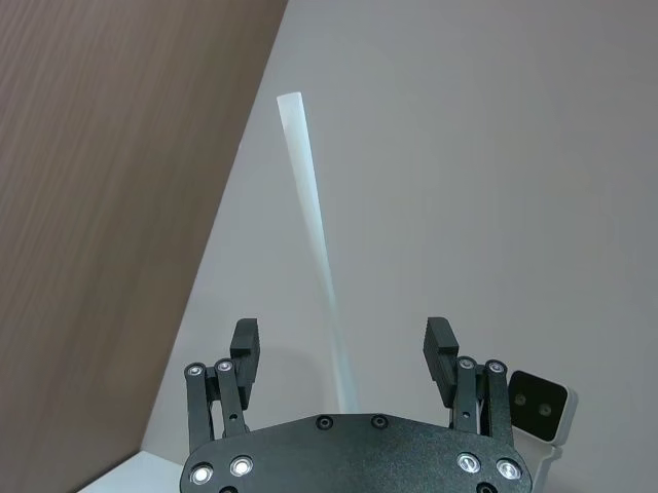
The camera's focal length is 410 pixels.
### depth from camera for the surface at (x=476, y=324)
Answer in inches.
25.4 in.

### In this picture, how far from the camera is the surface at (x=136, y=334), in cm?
61.4 cm.

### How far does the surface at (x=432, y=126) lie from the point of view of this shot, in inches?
27.5 in.

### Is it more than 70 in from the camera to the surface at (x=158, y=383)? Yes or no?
No.

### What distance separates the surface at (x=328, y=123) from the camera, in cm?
73.5 cm.

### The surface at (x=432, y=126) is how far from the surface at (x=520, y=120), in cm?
14.5 cm.

